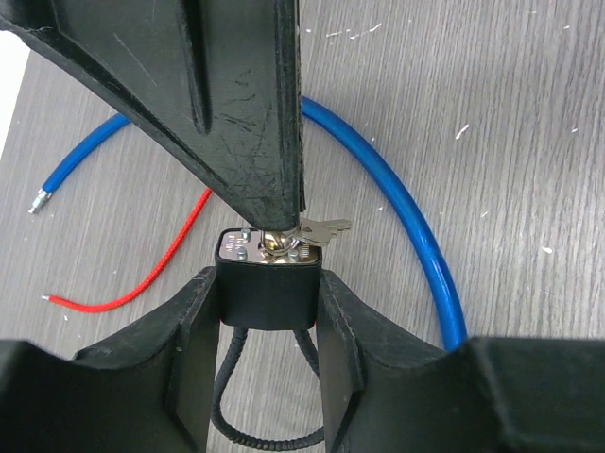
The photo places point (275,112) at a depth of 10 cm.
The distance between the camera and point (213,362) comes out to 12 cm.
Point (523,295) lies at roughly 21 cm from the camera.
